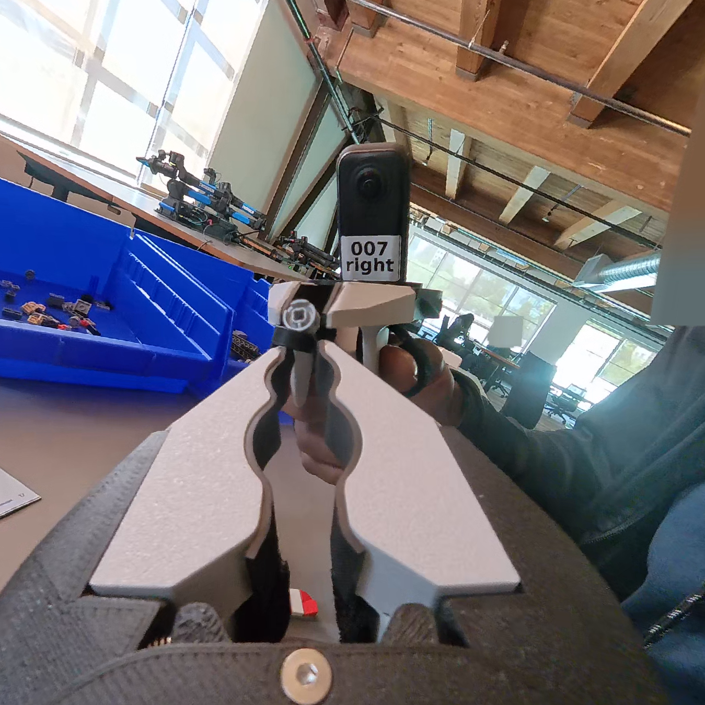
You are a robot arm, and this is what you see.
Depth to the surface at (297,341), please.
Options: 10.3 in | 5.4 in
5.4 in

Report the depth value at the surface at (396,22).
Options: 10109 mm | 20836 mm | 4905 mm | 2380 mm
4905 mm

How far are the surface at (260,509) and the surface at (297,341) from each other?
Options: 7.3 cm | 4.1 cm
7.3 cm

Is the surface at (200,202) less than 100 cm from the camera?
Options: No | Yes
No

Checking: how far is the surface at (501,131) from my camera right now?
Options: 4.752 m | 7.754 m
4.752 m

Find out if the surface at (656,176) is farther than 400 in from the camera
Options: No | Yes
No

